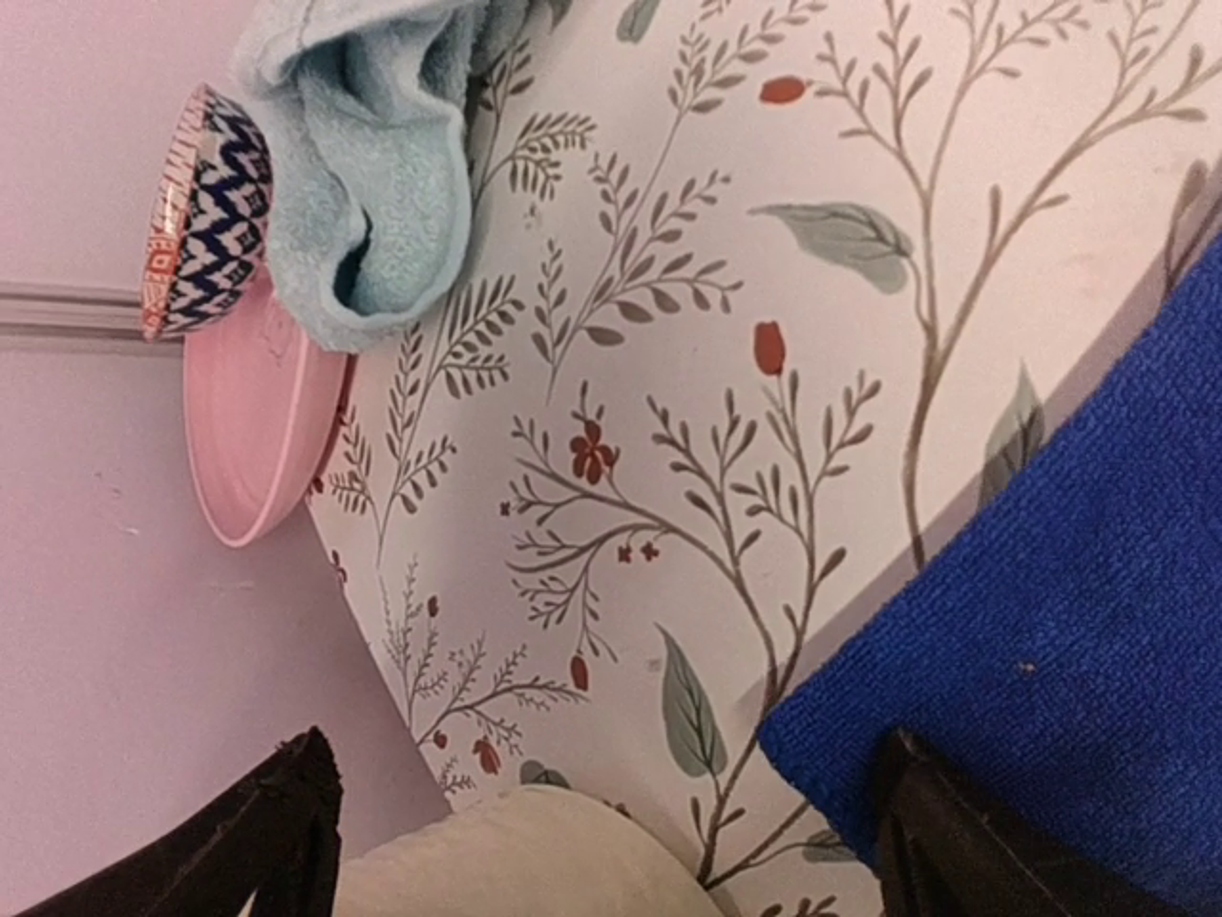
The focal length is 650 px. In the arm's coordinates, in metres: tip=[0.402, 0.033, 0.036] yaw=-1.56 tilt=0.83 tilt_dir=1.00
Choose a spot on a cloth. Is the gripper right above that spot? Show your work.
Cloth: at (1051, 650)
Going straight down, the gripper lands at: (727, 711)
Offset right in the image: about 0.058 m
Offset up in the image: about 0.022 m
Image right, in the arm's axes = (cos(yaw), sin(yaw)) = (cos(-1.56), sin(-1.56)) = (0.011, -1.000)
Image up, in the arm's axes = (-sin(yaw), cos(yaw)) = (1.000, 0.011)
Move = offset right * image right + offset up * image up = 0.058 * (0.011, -1.000) + 0.022 * (1.000, 0.011) = (0.023, -0.058) m
Goal = tip + move = (0.402, 0.033) + (0.023, -0.058) = (0.425, -0.025) m
Length of the move = sqrt(0.023^2 + (-0.058)^2) = 0.062 m
Lined up (within 0.02 m)? 0.062 >= 0.02, so no
